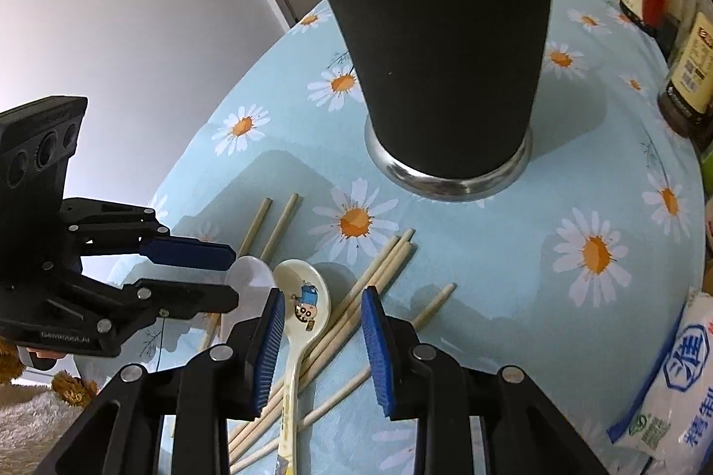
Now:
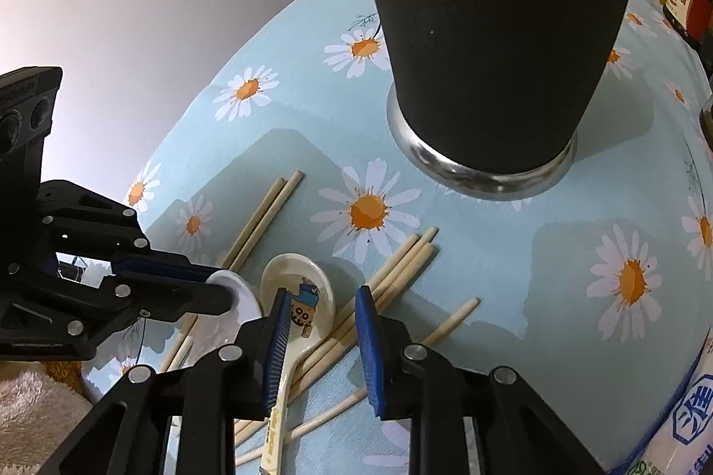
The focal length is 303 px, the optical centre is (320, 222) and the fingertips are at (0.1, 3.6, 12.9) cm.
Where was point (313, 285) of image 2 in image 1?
[312, 286]
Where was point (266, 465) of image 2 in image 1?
[283, 452]
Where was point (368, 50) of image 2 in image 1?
[346, 85]
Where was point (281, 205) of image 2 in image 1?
[281, 223]
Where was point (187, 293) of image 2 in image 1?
[199, 293]
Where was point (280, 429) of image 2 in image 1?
[293, 416]
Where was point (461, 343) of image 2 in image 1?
[442, 325]
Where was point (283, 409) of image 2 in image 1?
[294, 398]
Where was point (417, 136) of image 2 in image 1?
[391, 156]
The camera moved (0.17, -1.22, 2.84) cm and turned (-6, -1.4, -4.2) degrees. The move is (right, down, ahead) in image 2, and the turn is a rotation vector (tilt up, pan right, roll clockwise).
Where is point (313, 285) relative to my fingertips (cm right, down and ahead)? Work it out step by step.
In image 1: (312, 286)
Lens distortion: small
With the camera's turn undone = (312, 286) rotated by (6, 1.4, 4.2) degrees = (316, 253)
Parallax in y = 253 - 285 = -32 px
Pixels from centre = 253 - 222 = 31 px
Depth = (focal length * move down - pixels from centre * move ahead) / parallax = (303 * (-1.22) - 31 * 2.84) / (-32) = (-369.66 - 88.04) / (-32) = -457.7 / (-32) = 14.3 cm
Right of the camera = (x - centre x) * depth / focal length = (313 - 320) * 14.3 / 303 = -0.3 cm
Down from the camera = (y - centre y) * depth / focal length = (285 - 222) * 14.3 / 303 = 3.0 cm
Offset = (right, down, depth) - fingertips = (-0.3, 3.0, 14.3) - (0.1, 3.6, 12.9) = (-0.4, -0.6, 1.4) cm
Between the fingers? maybe
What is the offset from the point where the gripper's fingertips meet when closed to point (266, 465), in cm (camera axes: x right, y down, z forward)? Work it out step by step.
In image 1: (283, 452)
Lens distortion: too large to triangulate
Depth by eye ~ 11.4 cm
Right of the camera ~ -2.8 cm
Down from the camera ~ 12.3 cm
Offset = (right, down, depth) - fingertips = (-2.8, 12.3, 11.4) - (0.1, 3.6, 12.9) = (-2.9, 8.7, -1.5) cm
Between the fingers? no
